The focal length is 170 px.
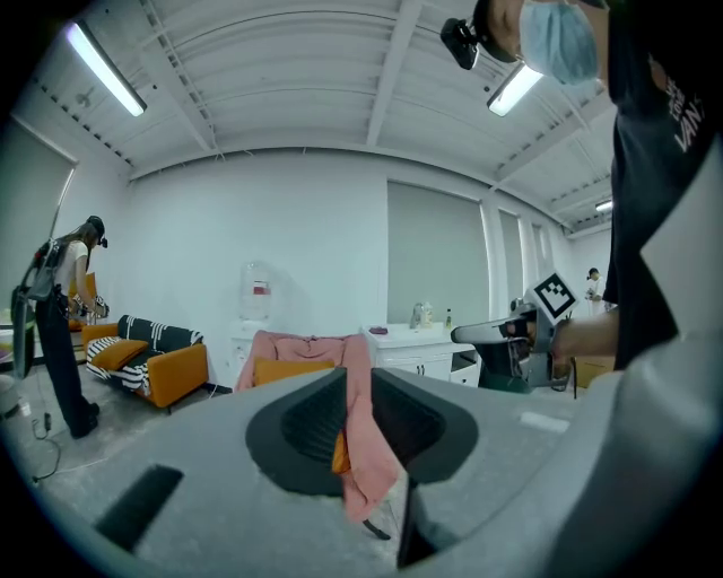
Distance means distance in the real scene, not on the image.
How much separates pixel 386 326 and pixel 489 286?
172.9cm

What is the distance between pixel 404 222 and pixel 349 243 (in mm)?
776

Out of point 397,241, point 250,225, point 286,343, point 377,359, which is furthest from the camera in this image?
point 397,241

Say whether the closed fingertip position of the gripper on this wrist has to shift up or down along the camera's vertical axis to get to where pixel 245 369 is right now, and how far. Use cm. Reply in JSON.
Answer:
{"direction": "down", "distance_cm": 34.1}

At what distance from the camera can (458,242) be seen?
207.4 cm

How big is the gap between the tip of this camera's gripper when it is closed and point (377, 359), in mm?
1097

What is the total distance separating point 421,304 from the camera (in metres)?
1.594

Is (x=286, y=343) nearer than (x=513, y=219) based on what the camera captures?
Yes

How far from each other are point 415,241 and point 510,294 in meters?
1.825

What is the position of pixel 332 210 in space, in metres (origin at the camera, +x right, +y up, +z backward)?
(-0.291, 0.777, -1.657)

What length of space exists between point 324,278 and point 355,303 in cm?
37.1

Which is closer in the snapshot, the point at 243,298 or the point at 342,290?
the point at 243,298

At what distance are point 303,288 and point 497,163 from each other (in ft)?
9.915

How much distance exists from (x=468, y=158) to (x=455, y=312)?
81.31 inches

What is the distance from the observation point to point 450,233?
2063 mm

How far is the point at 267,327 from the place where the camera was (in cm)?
121.0

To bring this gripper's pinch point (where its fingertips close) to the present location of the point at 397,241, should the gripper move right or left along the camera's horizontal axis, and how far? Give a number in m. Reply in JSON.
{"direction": "right", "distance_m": 0.403}

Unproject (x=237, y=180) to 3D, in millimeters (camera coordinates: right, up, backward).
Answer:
(-1407, 1213, -1511)

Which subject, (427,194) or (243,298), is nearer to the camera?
(243,298)

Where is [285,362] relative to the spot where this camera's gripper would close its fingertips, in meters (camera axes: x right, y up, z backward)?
(-0.377, -0.323, -0.640)

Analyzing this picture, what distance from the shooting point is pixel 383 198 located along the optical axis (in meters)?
1.770

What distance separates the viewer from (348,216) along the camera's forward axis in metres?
1.678

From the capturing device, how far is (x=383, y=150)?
5.381 ft

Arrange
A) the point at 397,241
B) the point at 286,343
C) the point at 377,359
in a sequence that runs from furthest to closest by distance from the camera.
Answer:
the point at 397,241 > the point at 377,359 > the point at 286,343

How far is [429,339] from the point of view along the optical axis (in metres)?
1.174

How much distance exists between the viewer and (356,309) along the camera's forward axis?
5.237 feet

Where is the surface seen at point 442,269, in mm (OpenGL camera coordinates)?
(995, 205, -1970)
